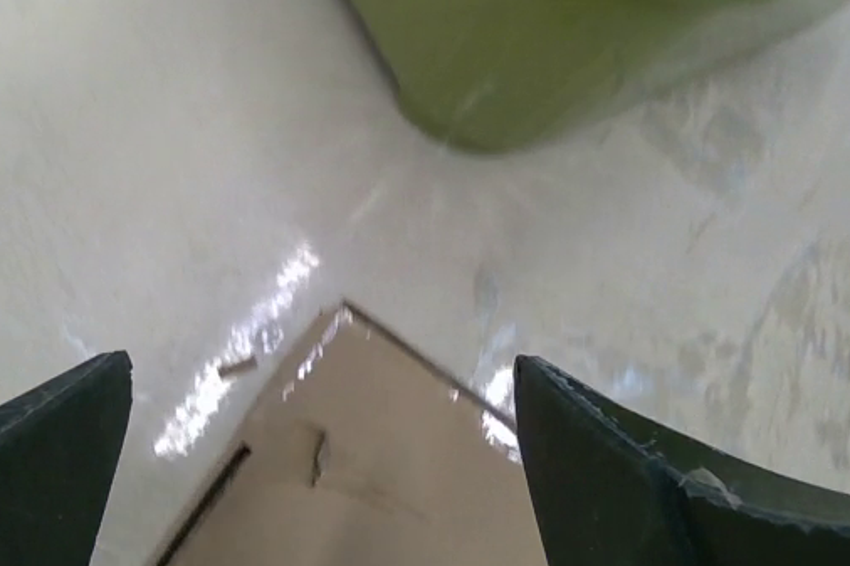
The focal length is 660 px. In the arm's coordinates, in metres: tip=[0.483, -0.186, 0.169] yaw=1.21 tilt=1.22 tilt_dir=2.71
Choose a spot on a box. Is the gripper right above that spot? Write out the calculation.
Box: at (362, 524)
Spot straight below the gripper: (277, 417)
Gap right in the image ≈ 0.030 m
Gap up in the image ≈ -0.035 m
Image right, in the arm's axes = (cos(yaw), sin(yaw)) = (cos(1.21), sin(1.21)) = (0.353, 0.936)
Image up, in the arm's axes = (-sin(yaw), cos(yaw)) = (-0.936, 0.353)
Move = gap right * image right + gap up * image up = 0.030 * (0.353, 0.936) + (-0.035) * (-0.936, 0.353) = (0.043, 0.016) m
Target = tip + move = (0.483, -0.186) + (0.043, 0.016) = (0.526, -0.170) m
Distance to move = sqrt(0.043^2 + 0.016^2) = 0.046 m
Lined up (within 0.02 m)? 0.046 >= 0.02, so no
